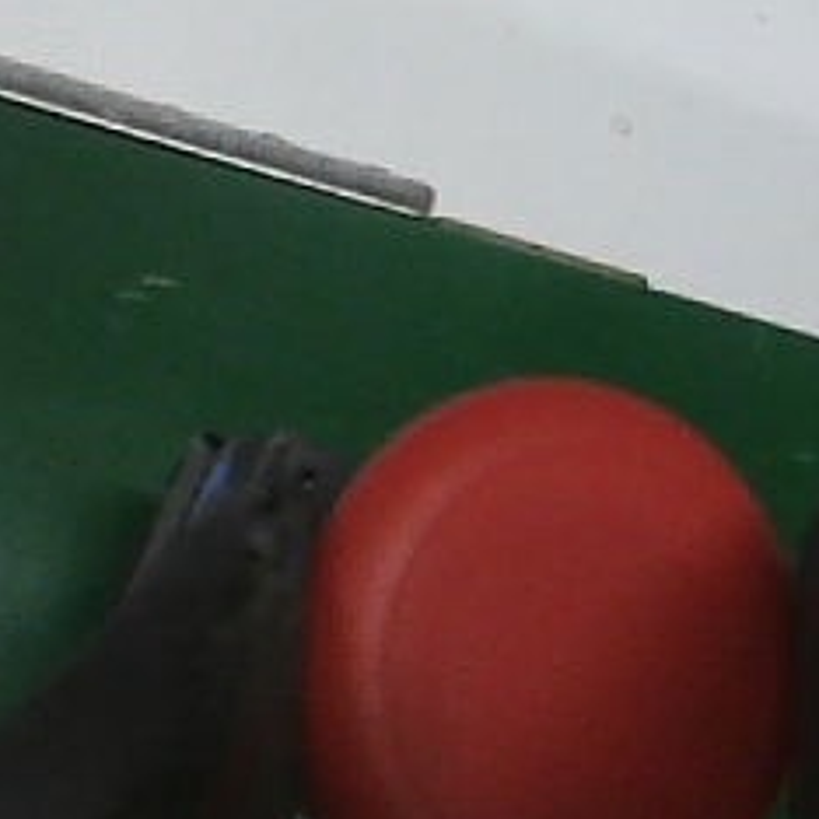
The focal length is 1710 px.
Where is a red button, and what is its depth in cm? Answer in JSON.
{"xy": [547, 586], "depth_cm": 11.8}
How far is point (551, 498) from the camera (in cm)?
12.0
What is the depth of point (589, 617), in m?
0.12
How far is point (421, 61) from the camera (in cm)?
31.3
